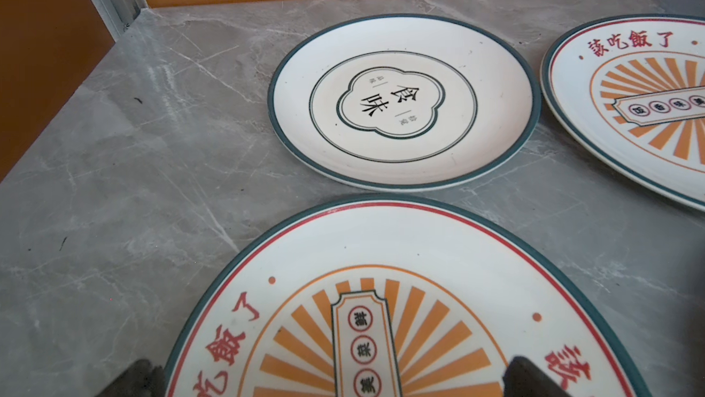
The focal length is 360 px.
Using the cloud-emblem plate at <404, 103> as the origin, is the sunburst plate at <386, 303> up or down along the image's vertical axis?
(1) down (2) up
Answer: (1)
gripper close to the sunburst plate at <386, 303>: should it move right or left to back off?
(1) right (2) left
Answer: (2)
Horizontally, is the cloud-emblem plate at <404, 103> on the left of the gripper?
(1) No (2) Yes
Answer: (1)
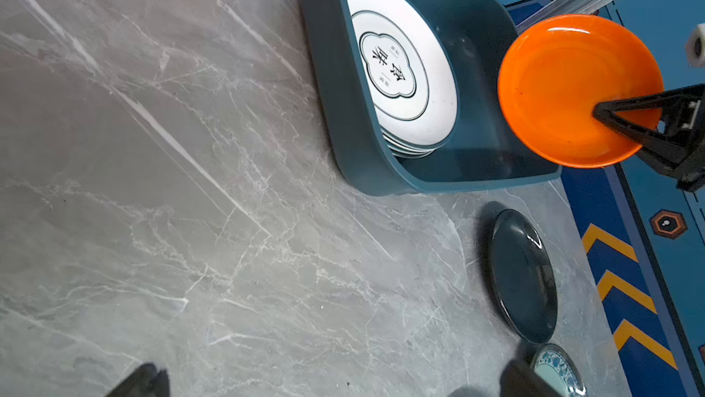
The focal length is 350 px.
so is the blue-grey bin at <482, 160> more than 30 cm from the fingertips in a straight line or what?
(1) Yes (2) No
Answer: (1)
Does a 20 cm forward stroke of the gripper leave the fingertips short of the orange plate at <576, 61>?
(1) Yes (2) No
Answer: (1)
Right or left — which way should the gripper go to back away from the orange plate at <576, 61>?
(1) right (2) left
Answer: (2)
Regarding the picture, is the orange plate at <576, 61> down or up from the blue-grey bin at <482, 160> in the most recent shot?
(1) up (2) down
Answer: (1)
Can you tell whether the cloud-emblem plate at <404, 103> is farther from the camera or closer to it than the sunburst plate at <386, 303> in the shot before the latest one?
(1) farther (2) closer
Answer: (1)
